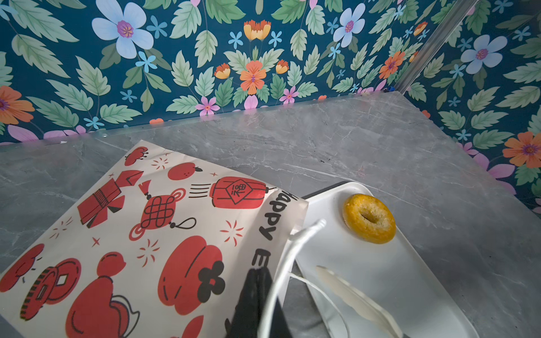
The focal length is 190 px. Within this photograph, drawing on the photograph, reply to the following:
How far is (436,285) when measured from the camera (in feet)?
1.085

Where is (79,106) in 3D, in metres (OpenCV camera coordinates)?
(-0.378, -0.129, 0.393)

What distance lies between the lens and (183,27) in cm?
36.0

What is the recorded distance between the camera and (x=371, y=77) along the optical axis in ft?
2.099

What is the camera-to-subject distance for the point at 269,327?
60mm

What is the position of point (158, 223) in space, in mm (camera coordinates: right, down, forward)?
(-94, 45, 175)

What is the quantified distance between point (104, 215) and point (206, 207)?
116 mm

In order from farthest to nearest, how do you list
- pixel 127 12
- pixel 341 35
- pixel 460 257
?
pixel 341 35 → pixel 460 257 → pixel 127 12

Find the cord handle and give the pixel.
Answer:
(281,269)

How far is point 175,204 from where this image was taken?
0.606 feet

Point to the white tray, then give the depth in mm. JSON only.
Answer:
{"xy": [395, 278], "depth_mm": 330}

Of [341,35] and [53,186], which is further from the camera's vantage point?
[341,35]

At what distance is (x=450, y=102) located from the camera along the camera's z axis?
60.6 centimetres

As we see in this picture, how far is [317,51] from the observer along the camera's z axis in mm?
495

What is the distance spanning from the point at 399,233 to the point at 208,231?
39.0cm

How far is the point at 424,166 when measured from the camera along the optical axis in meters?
0.493

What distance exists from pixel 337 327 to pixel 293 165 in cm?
28.4

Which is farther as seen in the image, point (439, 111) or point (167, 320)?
point (439, 111)

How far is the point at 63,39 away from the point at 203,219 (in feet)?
1.306
